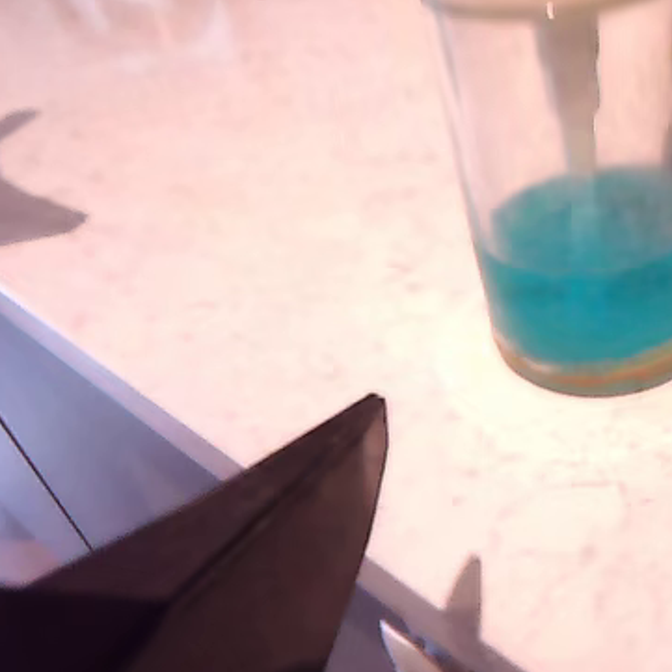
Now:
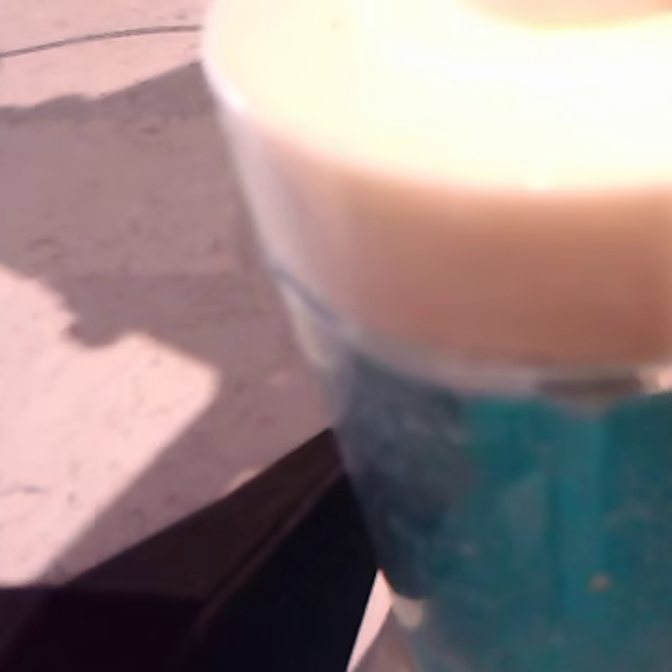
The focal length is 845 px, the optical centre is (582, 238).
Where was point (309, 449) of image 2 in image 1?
on the gripper
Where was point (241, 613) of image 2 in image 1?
on the gripper
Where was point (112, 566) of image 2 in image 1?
on the gripper
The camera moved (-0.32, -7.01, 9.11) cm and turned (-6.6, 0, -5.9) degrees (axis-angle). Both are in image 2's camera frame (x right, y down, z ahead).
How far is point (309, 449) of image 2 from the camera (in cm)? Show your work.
Match in image 1: it moves with the camera, so can't triangulate
Depth by eye ≈ 10.8 cm
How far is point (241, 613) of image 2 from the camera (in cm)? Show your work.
Match in image 1: it moves with the camera, so can't triangulate
Depth by eye ≈ 8.2 cm
